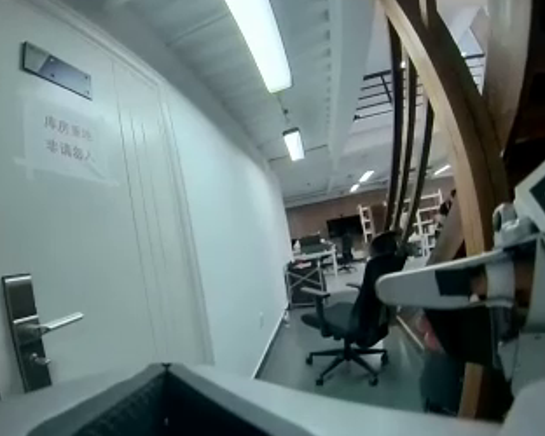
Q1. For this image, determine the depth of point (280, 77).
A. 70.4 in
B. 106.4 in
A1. A.

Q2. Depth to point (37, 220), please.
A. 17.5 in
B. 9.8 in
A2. A.

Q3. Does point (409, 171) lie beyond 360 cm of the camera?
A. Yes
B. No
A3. B.

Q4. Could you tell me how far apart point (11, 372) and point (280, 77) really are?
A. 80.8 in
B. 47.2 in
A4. A.

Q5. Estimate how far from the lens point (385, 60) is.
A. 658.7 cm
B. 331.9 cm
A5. B.

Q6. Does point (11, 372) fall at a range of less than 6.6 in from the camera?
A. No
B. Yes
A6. A.

